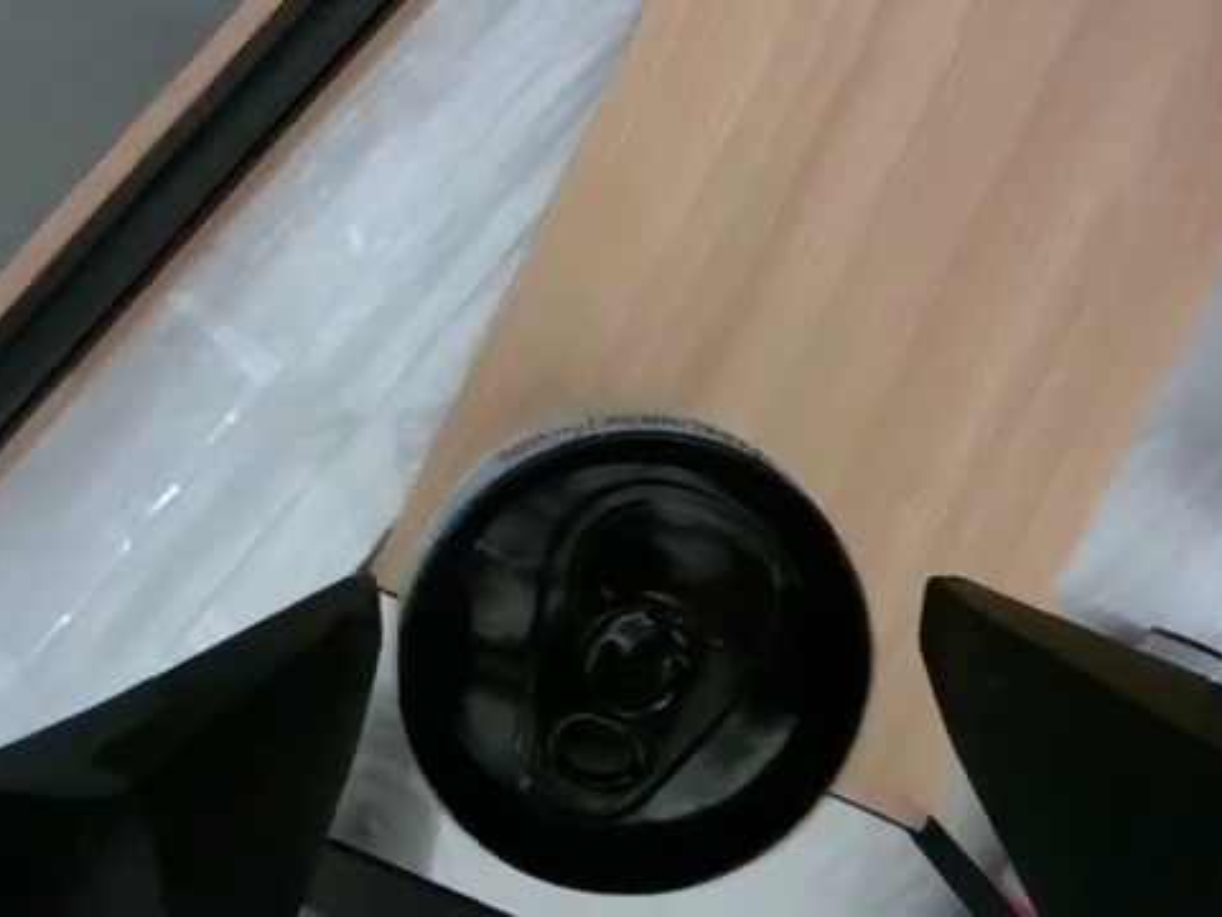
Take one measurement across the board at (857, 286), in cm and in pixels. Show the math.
Physical size ≈ 19.1 cm
Endpoints: (582, 152), (1137, 424)
Size in the image = √((1137 - 582)² + (424 - 152)²) = 618 px
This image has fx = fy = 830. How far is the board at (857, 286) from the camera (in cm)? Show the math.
Depth = focal length × physical size / size in the image = 830 × 19.1 / 618 = 25.7 cm
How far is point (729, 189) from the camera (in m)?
0.244
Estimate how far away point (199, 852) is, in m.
0.066
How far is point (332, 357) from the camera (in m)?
0.284
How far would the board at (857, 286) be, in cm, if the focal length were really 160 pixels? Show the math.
Depth = focal length × physical size / size in the image = 160 × 19.1 / 618 = 4.9 cm
